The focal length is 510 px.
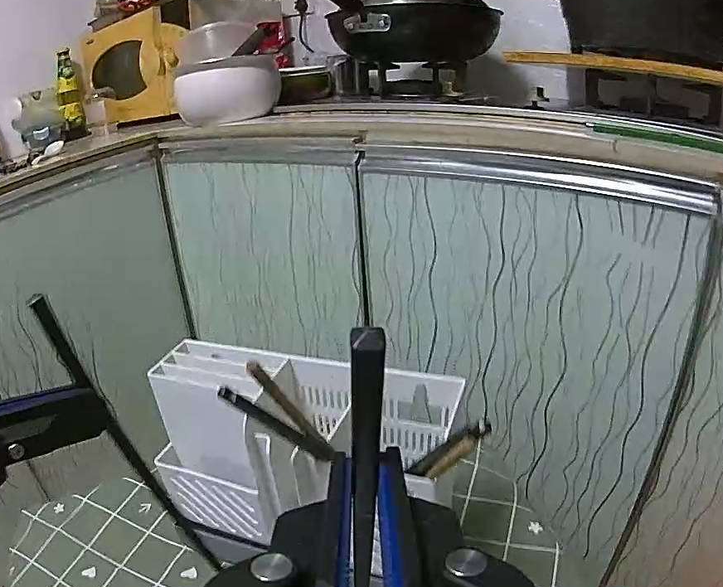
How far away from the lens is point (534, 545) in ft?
1.346

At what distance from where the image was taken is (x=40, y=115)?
1092mm

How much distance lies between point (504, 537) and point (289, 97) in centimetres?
81.2

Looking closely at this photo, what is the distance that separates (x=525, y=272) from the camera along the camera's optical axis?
58.6cm

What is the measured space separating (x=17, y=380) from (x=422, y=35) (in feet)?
2.919

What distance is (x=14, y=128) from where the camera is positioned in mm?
1070

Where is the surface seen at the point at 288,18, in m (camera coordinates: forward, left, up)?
(1.282, 0.200, 0.781)

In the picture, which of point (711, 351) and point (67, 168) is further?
point (67, 168)

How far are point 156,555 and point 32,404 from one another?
1.161 ft

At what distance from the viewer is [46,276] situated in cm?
75.0

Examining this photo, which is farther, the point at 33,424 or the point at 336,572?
the point at 33,424

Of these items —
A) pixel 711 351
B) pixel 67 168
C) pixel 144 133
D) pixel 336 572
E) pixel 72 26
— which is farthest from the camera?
pixel 72 26

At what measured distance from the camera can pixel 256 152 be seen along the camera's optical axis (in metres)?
0.755

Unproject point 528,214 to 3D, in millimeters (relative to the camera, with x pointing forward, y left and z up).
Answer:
(557, -190, 93)

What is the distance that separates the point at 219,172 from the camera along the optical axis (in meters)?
0.818

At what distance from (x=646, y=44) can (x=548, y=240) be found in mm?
349

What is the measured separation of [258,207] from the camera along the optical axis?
2.611 feet

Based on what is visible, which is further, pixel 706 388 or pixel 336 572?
pixel 706 388

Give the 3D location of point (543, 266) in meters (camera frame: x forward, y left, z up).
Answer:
(0.570, -0.212, 0.034)

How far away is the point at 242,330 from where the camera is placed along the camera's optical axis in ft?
3.110

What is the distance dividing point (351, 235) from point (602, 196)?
1.145 feet

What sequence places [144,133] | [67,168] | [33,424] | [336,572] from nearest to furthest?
[336,572], [33,424], [67,168], [144,133]

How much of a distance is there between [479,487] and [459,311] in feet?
0.814
